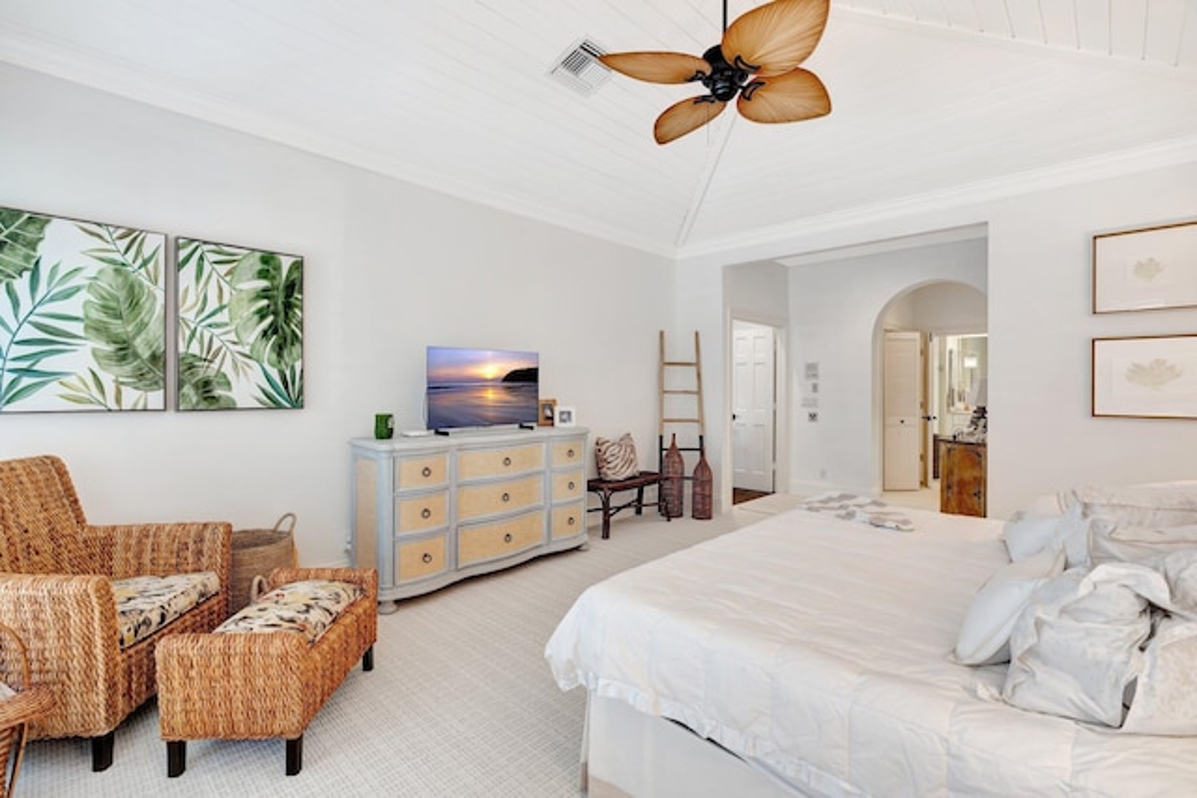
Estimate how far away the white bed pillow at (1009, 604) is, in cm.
136.5
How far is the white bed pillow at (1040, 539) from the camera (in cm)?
206.8
